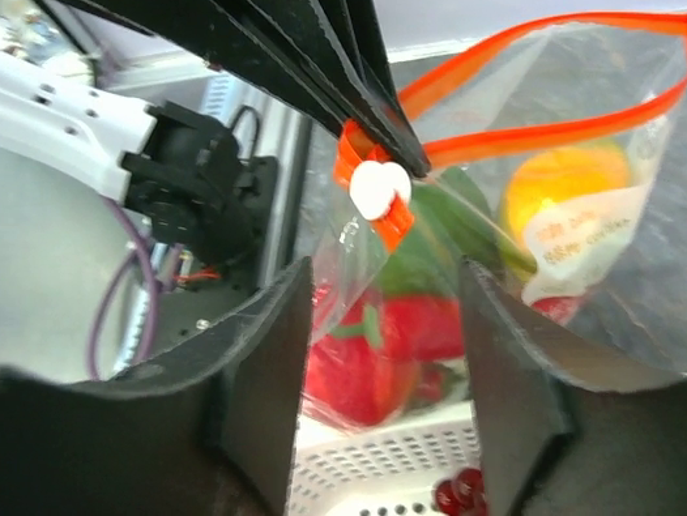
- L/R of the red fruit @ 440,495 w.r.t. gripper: right
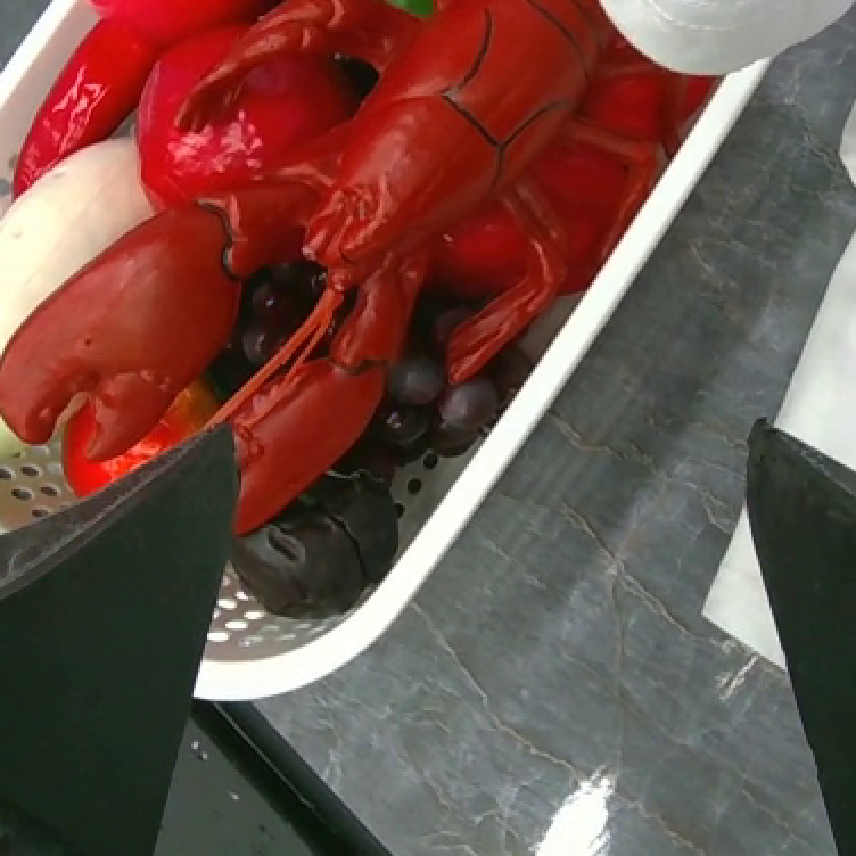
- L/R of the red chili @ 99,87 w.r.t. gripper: left
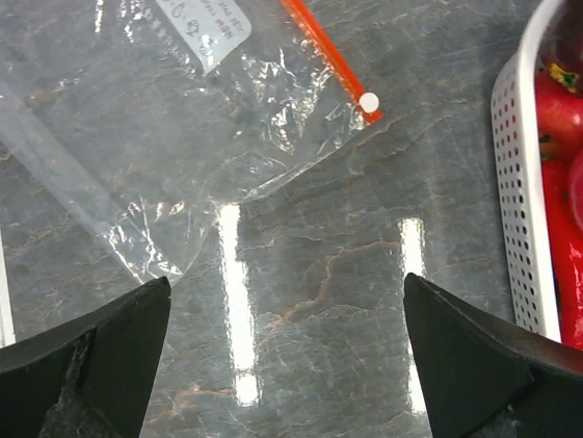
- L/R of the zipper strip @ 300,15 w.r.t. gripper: right
